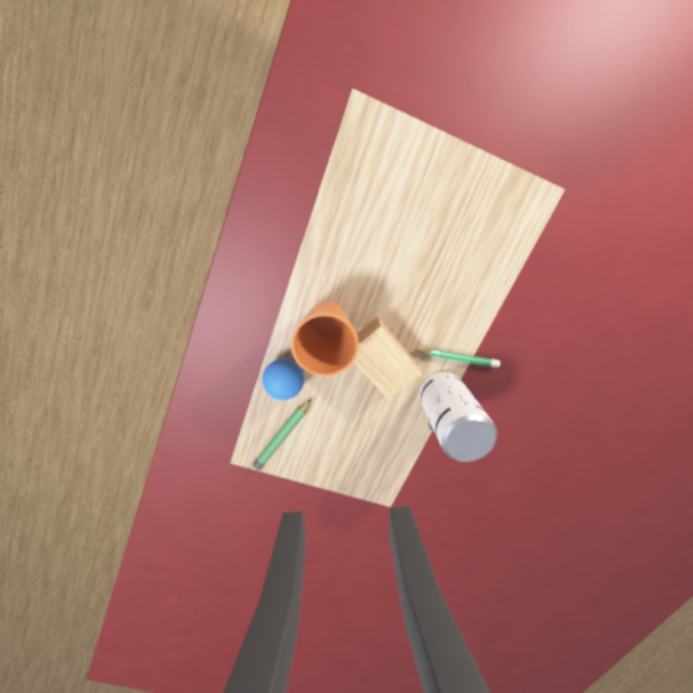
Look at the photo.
closest to fingertips? the block at (384, 359) / the marker at (281, 434)
The block
is the can at (457, 417) left of the jaws
(yes/no)
No
So is the cup at (324, 340) left of the fingers, or right of them?
Left
How big is the gap between the gripper tips and the ball at (284, 379) in centimeters?
33.2 cm
Which way should you move, and how far in each direction, so you point directly at the spot at pixel (448, 264) in centimeters?
14.4 cm right, then 4.6 cm up
Relative to the hand, does the pen at (459, 357) fall on the left or right?
Right
offset fingertips→the spot at pixel (381, 227), gripper frame, all three axes
Answer in centimeters.
5.5 cm right, then 9.1 cm up, then 36.2 cm forward
Measure how far the spot at pixel (288, 333) is from the gripper's fingertips. Answer in centimeters.
37.3 cm
